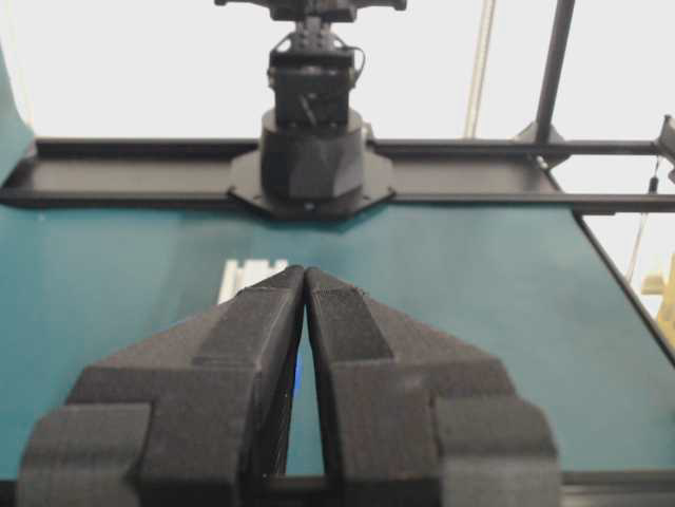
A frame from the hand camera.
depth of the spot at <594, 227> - 897mm
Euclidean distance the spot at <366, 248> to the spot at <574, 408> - 294mm
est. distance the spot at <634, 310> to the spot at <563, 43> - 437mm
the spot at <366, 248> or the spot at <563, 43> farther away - The spot at <563, 43>
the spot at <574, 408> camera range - 559mm
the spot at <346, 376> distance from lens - 90mm
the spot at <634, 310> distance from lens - 675mm
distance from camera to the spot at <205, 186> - 891mm
